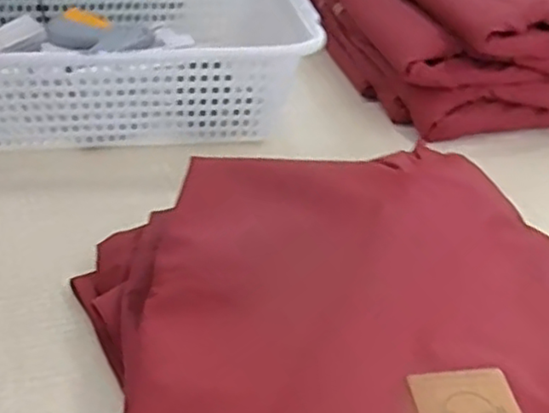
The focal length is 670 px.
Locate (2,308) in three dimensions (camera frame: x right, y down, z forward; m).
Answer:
(-0.214, 0.080, 0.509)

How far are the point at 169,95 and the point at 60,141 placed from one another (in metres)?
0.12

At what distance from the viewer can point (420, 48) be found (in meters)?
0.76

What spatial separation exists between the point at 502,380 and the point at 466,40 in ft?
1.42

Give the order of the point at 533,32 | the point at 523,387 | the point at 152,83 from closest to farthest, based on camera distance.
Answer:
the point at 523,387 → the point at 152,83 → the point at 533,32

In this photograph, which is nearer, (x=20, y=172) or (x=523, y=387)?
(x=523, y=387)

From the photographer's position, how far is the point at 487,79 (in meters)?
0.76

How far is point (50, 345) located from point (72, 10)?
0.51 meters

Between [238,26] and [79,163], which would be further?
[238,26]

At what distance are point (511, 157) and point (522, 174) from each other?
0.02 metres

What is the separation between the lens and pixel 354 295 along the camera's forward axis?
0.42 meters

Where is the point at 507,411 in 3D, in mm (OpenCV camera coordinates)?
(133, 118, 394)

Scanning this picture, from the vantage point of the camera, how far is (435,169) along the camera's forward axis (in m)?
0.52

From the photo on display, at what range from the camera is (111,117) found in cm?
65.6

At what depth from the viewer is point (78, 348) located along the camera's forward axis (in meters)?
0.48

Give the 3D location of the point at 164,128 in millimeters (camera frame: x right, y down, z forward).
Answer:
(-113, -81, 686)

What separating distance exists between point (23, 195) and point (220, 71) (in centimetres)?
22.3

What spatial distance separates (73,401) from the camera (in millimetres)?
448

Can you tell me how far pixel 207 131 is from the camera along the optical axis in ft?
2.29

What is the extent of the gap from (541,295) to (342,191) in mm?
150

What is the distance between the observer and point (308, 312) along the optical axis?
411mm

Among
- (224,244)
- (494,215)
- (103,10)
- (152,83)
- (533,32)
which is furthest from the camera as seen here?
(103,10)

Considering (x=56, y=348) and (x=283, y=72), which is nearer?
(x=56, y=348)
